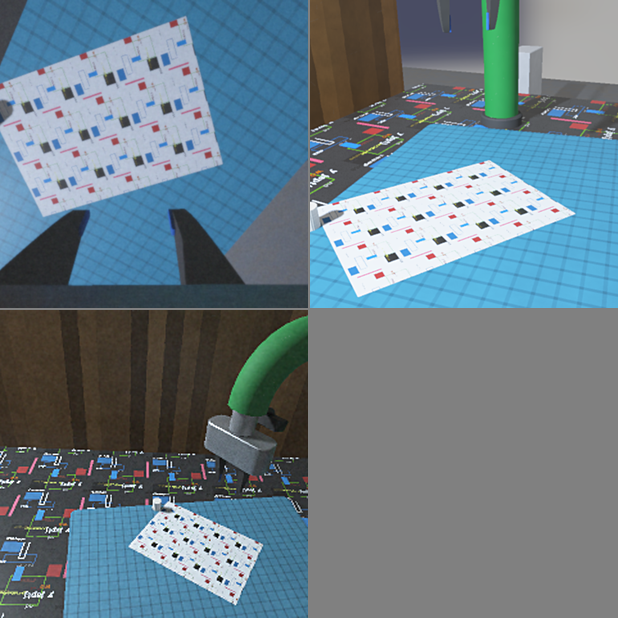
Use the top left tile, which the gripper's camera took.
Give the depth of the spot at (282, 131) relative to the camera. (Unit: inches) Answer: 14.9 in
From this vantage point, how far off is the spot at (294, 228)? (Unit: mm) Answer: 1502 mm
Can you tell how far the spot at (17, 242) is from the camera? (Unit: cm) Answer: 42.2 cm
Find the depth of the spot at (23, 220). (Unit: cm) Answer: 41.0 cm
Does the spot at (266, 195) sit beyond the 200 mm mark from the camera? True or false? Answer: True
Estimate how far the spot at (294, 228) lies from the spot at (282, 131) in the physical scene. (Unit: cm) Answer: 135.7 cm
